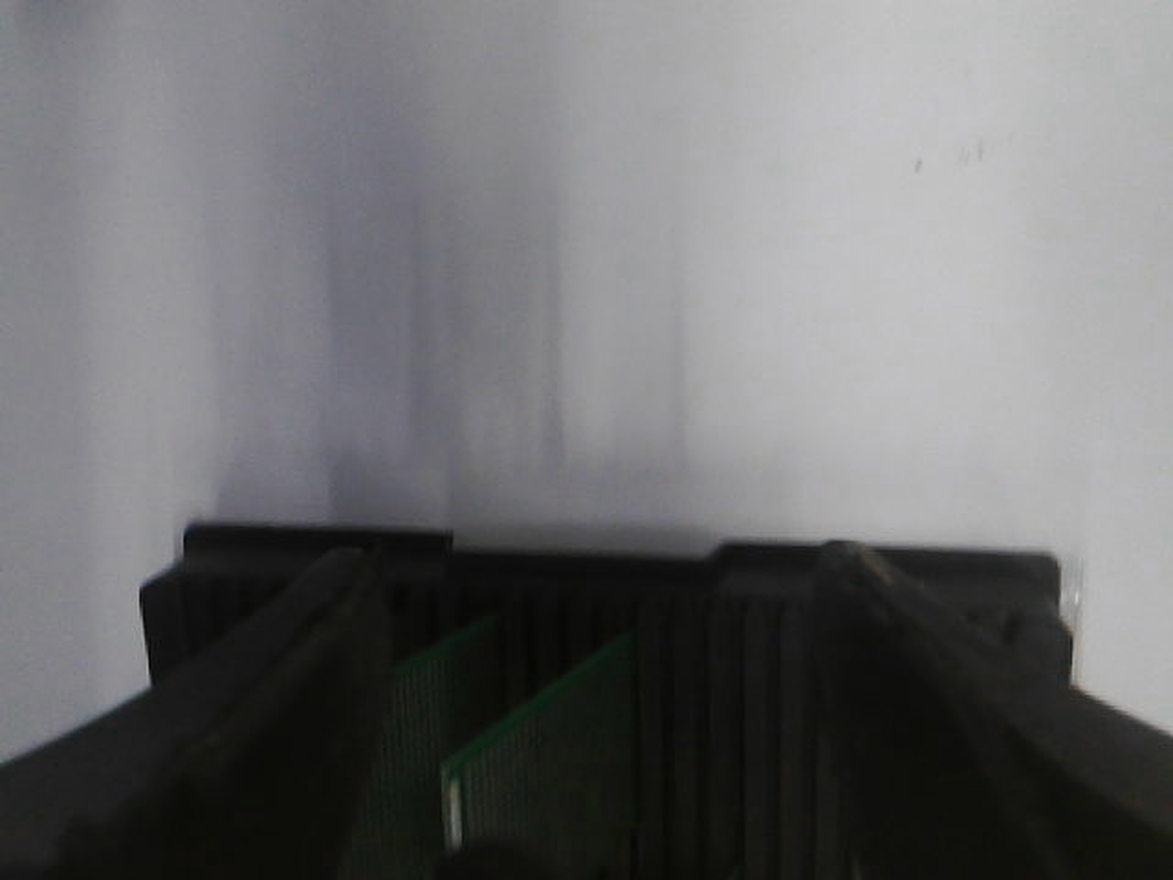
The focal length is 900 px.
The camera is 27.3 centimetres above the table.
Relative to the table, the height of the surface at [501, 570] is 2.2 centimetres.
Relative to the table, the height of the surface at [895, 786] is 17.6 centimetres.
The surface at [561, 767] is 6.3 centimetres above the table.
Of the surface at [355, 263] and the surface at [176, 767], the surface at [176, 767] is higher.
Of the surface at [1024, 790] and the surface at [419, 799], the surface at [1024, 790] is higher.
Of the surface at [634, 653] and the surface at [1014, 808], the surface at [634, 653] is lower.
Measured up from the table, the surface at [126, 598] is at 0.0 centimetres.
